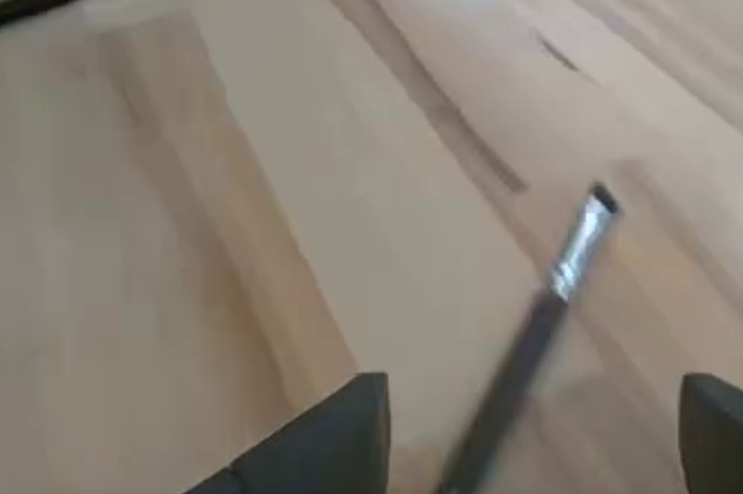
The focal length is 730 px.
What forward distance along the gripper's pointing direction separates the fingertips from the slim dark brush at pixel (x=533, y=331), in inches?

1.3in.

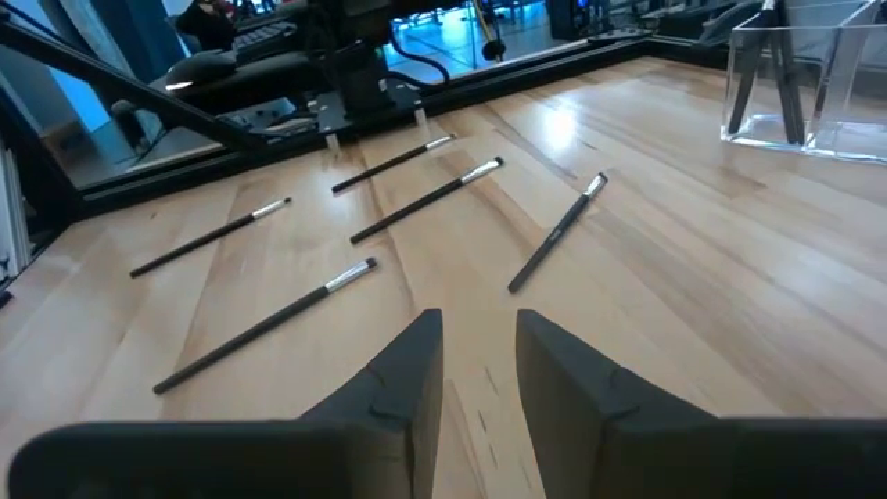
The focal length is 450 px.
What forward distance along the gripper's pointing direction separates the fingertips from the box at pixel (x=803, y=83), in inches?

7.8in.

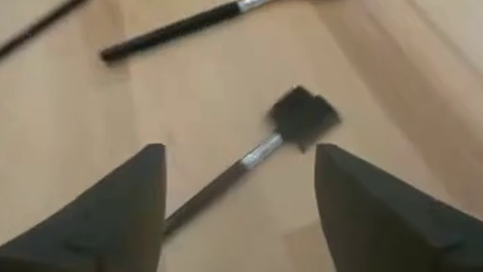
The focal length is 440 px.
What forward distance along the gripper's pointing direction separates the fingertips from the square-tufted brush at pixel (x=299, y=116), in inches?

3.6in.

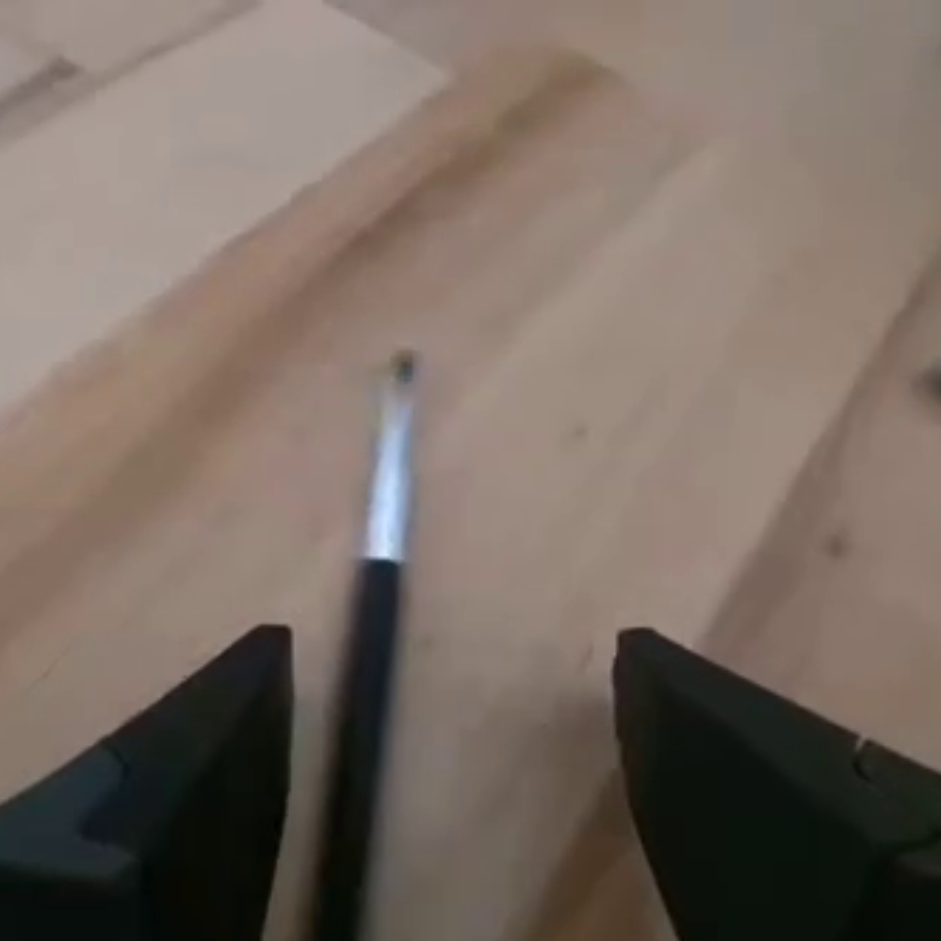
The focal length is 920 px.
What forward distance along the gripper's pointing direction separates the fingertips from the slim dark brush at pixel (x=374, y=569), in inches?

0.6in.

